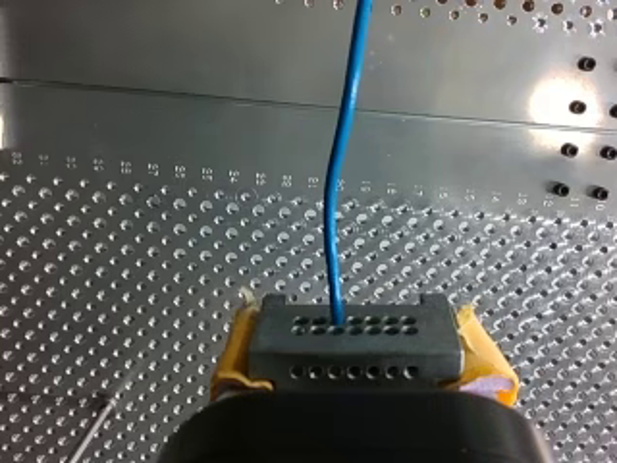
How far are the surface at (214, 176) and the surface at (373, 112) from each other in cm?
=> 12.7
Camera-to-surface at (214, 176) range in cm?
=> 44.3
Tell me the distance from the viewpoint to the surface at (12, 74). Answer in cm.
=> 43.0
How far away from the viewer does the surface at (517, 205) sit in cm?
=> 43.6
Checking: how far is the surface at (170, 309) from my camera right now in cm?
=> 47.9
